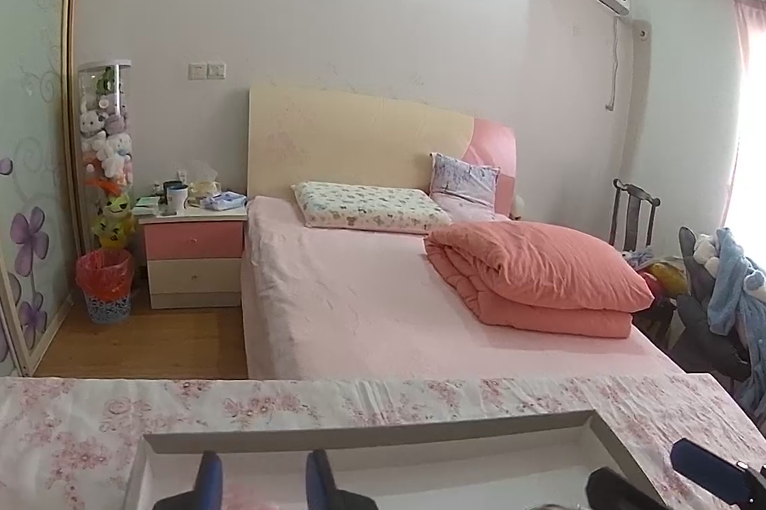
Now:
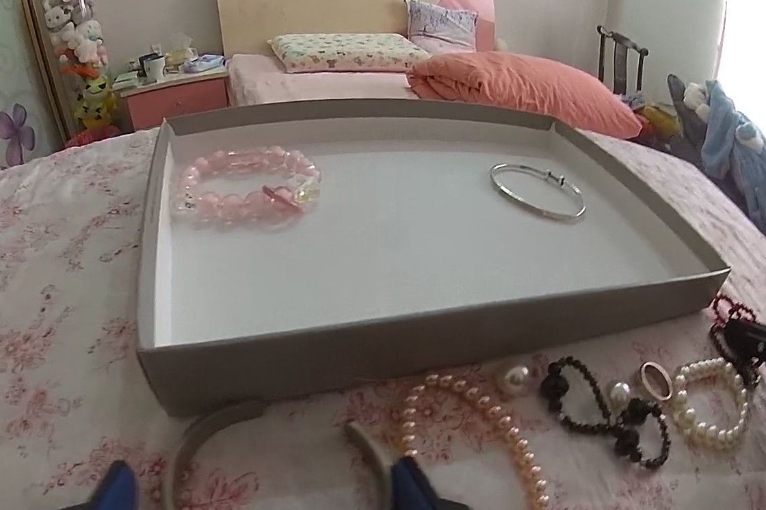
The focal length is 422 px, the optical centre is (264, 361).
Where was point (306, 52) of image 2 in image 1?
[328, 206]
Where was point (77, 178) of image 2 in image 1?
[45, 450]
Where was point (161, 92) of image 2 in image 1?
[178, 226]
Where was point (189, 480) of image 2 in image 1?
out of view
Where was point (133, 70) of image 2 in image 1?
[156, 194]
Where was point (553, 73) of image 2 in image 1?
[572, 247]
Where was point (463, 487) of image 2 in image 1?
out of view
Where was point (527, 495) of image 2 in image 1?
out of view
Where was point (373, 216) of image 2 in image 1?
out of view
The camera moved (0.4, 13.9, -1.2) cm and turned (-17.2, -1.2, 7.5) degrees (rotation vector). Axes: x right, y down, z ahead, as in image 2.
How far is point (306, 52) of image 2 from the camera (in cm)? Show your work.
In image 1: (328, 206)
Lens distortion: too large to triangulate
Depth ≈ 133.7 cm
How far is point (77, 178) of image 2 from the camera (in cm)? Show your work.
In image 1: (45, 450)
Lens distortion: too large to triangulate
Depth ≈ 27.3 cm
